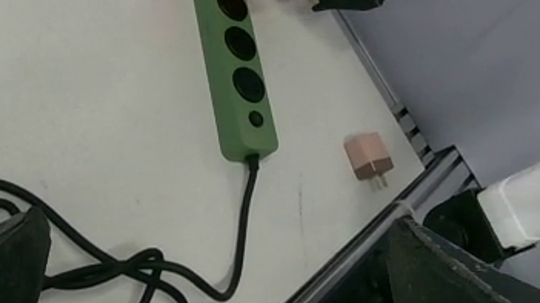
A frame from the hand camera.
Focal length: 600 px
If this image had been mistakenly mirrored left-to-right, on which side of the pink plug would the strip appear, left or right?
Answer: right
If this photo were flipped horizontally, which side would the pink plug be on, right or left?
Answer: left
